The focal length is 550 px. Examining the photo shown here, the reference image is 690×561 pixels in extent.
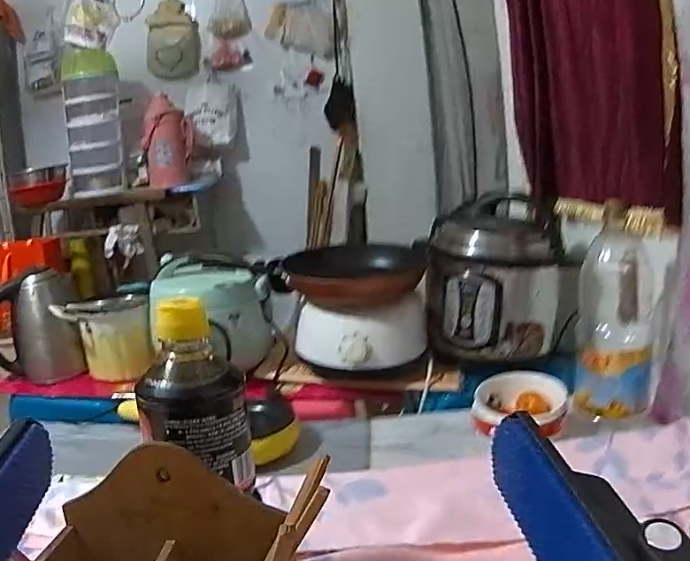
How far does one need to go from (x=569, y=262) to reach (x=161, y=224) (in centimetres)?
166.1

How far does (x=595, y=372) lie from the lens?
2.083ft

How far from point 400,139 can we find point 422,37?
17.34 inches

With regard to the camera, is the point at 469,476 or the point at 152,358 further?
the point at 152,358

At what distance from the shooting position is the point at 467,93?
7.008 feet

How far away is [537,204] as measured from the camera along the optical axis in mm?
901

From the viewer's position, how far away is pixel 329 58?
7.313 ft

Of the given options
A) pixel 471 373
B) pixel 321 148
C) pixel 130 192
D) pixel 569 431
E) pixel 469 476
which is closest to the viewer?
pixel 469 476

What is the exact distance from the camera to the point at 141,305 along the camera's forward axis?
0.944 m

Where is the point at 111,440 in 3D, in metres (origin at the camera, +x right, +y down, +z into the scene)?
(-0.338, 0.239, 0.726)

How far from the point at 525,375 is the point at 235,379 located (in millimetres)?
468

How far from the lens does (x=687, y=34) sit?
0.485 meters

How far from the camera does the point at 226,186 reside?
2.383 metres

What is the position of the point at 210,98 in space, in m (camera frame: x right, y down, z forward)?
(-0.565, -0.780, 2.189)

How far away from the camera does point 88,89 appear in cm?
188.5

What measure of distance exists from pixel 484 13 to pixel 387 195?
0.902m

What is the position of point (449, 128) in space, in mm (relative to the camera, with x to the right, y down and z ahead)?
(444, -621, 2171)

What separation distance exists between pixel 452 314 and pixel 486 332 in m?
0.064

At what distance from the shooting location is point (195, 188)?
2.009 meters

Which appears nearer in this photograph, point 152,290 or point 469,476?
point 469,476

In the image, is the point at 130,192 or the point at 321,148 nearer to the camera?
the point at 130,192

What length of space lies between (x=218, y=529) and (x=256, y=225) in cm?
222.1

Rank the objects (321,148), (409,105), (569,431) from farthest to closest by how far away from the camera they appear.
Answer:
(321,148) → (409,105) → (569,431)
